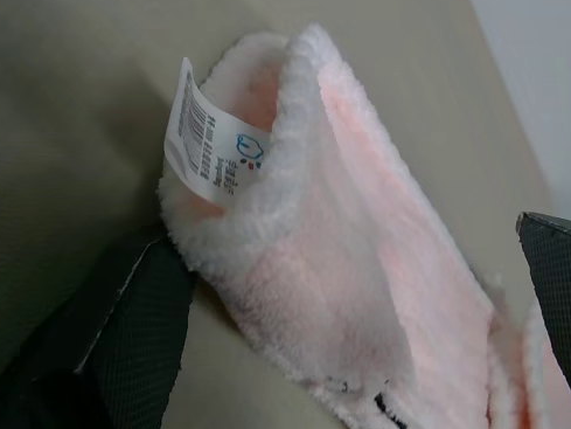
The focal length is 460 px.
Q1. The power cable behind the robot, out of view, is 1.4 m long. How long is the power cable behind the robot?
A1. 1.4 m

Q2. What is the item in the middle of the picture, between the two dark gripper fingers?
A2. It is a fluffy pink and white fabric item that looks like a soft slipper or plush accessory.

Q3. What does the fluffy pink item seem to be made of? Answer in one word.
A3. Fabric

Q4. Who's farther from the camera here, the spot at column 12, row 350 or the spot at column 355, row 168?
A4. The spot at column 355, row 168, by depth.

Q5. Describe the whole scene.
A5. A fuzzy pink and white item with a printed label sticking out of it lies on a plain beige-grey surface. Dark textured gripper fingers reach in from the left and right sides. Part of another pinkish piece shows at the lower right, and a paler area fills the upper right corner.

